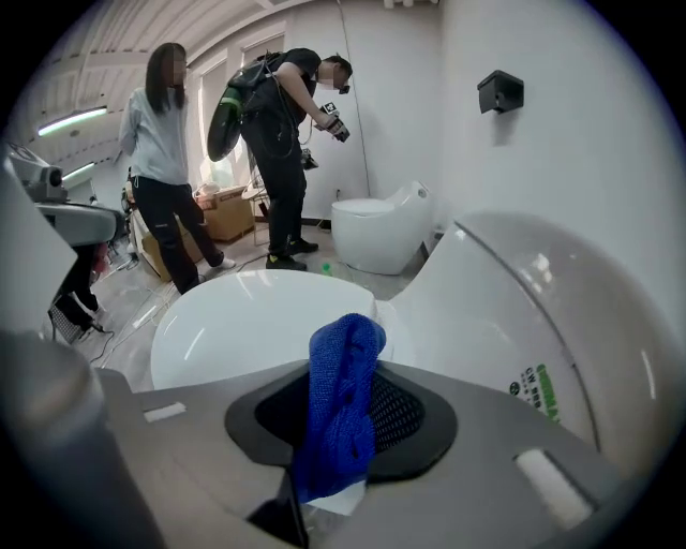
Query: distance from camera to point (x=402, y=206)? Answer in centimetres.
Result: 82.3
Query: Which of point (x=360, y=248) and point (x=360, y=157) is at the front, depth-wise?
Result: point (x=360, y=248)
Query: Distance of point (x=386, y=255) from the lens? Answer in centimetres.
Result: 101.8
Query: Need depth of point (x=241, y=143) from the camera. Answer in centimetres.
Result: 162.4
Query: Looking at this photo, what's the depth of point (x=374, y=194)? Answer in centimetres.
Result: 156.8
